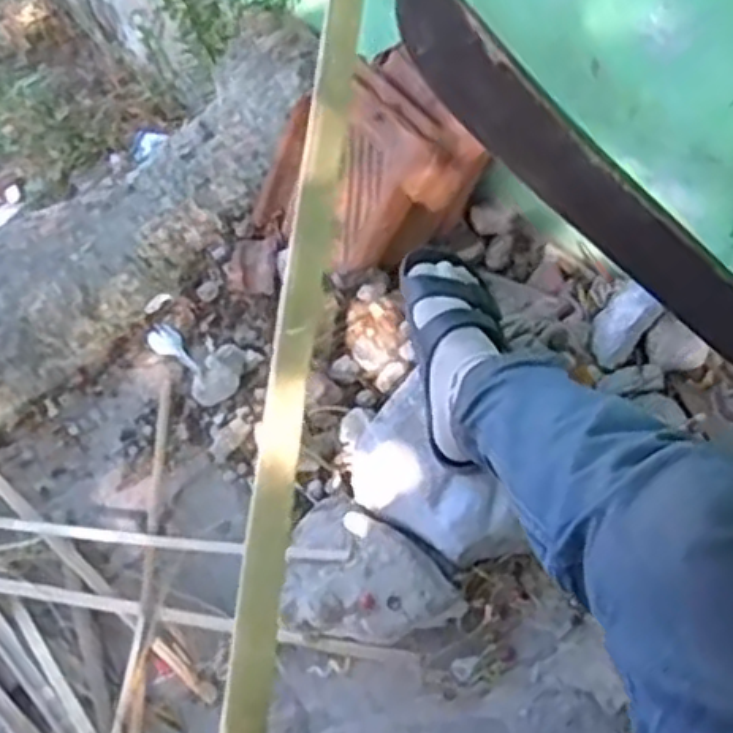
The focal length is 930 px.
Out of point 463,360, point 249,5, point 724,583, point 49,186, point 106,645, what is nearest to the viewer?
point 724,583

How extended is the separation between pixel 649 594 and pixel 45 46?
88.35 inches

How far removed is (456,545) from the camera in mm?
954

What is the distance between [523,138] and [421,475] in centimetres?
66.6

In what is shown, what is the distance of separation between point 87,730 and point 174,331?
502 mm

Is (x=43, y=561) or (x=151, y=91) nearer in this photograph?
(x=43, y=561)

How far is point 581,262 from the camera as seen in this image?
1.16 meters

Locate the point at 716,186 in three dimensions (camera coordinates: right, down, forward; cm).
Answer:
(33.9, -17.5, 86.6)

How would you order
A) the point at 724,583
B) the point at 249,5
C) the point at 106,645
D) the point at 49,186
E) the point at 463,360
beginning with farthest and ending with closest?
the point at 49,186 > the point at 249,5 > the point at 106,645 > the point at 463,360 > the point at 724,583

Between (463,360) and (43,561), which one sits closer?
(463,360)

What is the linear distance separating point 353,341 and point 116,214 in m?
0.38

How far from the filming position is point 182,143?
135.4cm

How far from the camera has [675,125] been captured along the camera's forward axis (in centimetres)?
86.8

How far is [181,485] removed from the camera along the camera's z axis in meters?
1.12

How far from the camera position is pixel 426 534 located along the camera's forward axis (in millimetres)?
975

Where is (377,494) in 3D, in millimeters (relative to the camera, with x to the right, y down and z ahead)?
(14, 137, 1008)

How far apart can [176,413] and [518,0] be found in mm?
629

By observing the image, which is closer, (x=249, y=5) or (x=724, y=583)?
(x=724, y=583)

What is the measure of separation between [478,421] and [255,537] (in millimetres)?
416

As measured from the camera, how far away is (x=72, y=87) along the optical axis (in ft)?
7.20

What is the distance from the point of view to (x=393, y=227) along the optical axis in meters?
1.19

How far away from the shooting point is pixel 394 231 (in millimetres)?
1190

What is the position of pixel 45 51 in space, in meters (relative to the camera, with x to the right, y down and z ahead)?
(-0.761, -0.759, 2.370)
